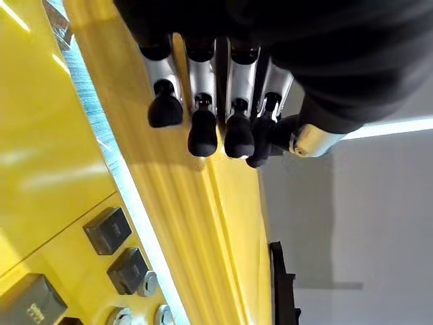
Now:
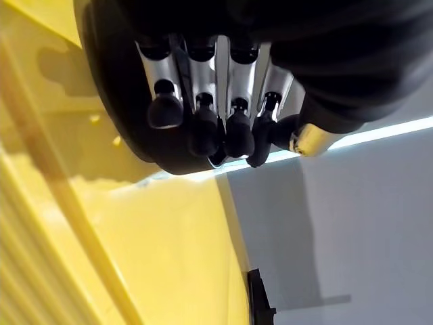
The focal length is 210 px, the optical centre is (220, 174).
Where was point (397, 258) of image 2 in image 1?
[414, 250]
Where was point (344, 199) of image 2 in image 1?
[369, 187]
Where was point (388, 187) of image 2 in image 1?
[418, 179]
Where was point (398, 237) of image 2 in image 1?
[419, 229]
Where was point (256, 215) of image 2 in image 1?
[278, 194]
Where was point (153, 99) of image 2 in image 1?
on the gripper
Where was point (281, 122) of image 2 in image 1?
on the gripper
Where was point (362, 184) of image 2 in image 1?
[391, 173]
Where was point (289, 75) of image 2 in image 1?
on the gripper
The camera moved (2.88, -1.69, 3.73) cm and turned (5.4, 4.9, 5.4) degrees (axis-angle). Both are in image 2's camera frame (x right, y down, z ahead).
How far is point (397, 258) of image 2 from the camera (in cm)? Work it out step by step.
Same point in image 1: (414, 250)
Lens distortion: small
With the camera's turn undone = (414, 250) rotated by (-5.4, -4.9, -5.4) degrees = (396, 249)
Shift in y = 249 - 258 = -9 px, too small to triangulate
Depth by eye: about 71.7 cm
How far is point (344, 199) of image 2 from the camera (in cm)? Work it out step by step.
Same point in image 1: (369, 187)
Lens distortion: small
With the camera's turn undone = (369, 187) rotated by (-5.4, -4.9, -5.4) degrees = (346, 193)
Shift in y = 193 - 199 = -6 px, too small to triangulate
Depth by eye: about 68.5 cm
